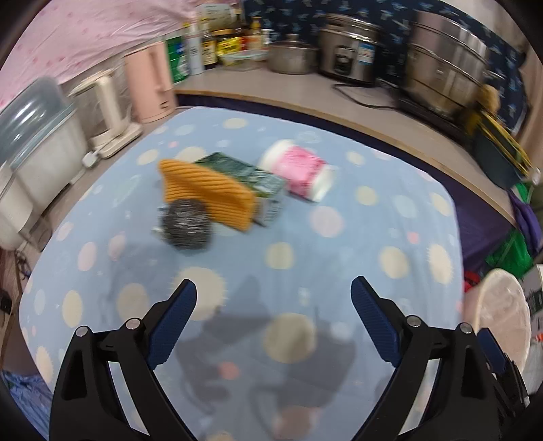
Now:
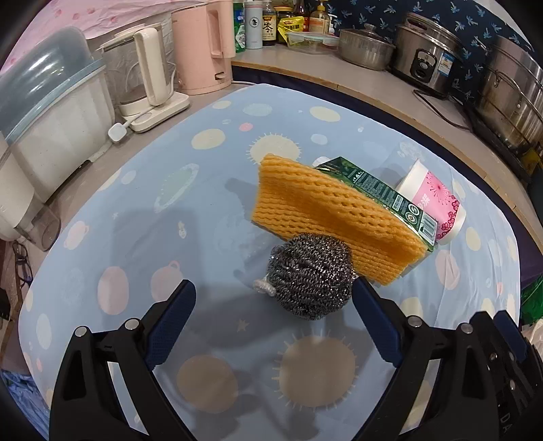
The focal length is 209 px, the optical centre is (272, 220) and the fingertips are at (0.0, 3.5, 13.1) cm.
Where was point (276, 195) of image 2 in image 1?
[173, 182]
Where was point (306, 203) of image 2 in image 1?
[184, 182]
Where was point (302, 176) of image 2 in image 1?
[178, 166]
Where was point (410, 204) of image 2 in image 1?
[257, 170]
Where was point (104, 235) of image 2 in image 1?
[82, 226]
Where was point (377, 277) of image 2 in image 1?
[234, 224]
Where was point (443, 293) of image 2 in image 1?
[317, 240]
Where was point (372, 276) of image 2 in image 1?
[230, 223]
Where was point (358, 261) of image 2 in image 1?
[217, 212]
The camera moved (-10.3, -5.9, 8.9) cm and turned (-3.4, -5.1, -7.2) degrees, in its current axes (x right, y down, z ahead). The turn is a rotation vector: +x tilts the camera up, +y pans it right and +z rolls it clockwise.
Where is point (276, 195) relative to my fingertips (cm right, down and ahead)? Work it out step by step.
In image 1: (173, 182)
Lens distortion: too large to triangulate
Depth by eye ~ 16.1 cm
Right of the camera = (x - centre x) * depth / focal length = (276 - 272) * 16.1 / 209 = 0.3 cm
Down from the camera = (y - centre y) * depth / focal length = (195 - 220) * 16.1 / 209 = -1.9 cm
Offset = (right, down, depth) - fingertips = (0.3, -1.9, 16.1) - (0.0, 3.5, 13.1) = (0.3, -5.4, 3.0) cm
Is that point where the fingertips would close? no
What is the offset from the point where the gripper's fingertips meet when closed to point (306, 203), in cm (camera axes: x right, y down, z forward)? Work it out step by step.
In image 1: (184, 182)
Lens distortion: too large to triangulate
Depth by eye ~ 14.7 cm
Right of the camera = (x - centre x) * depth / focal length = (306 - 272) * 14.7 / 209 = 2.4 cm
Down from the camera = (y - centre y) * depth / focal length = (203 - 220) * 14.7 / 209 = -1.2 cm
Offset = (right, down, depth) - fingertips = (2.4, -1.2, 14.7) - (0.0, 3.5, 13.1) = (2.4, -4.7, 1.6) cm
Is that point where the fingertips would close? no
